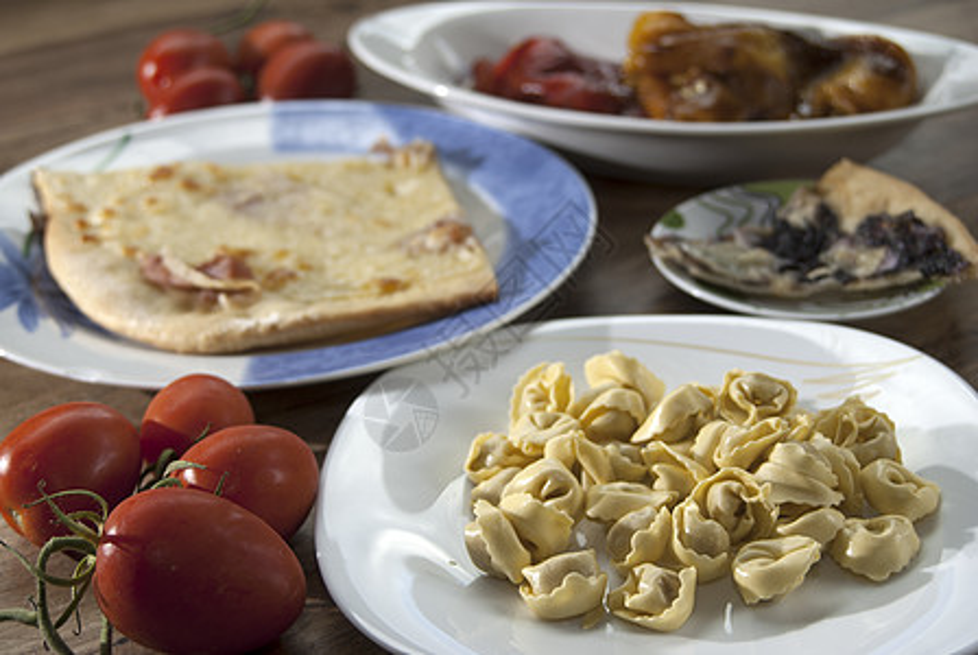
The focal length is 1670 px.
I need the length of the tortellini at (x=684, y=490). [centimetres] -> 14.9 cm
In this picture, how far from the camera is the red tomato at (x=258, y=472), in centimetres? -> 53.9 cm
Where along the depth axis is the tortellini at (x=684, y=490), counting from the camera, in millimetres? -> 547 mm
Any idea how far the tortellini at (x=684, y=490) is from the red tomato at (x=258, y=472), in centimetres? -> 13.9 cm
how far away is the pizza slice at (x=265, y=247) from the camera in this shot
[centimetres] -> 71.2 cm
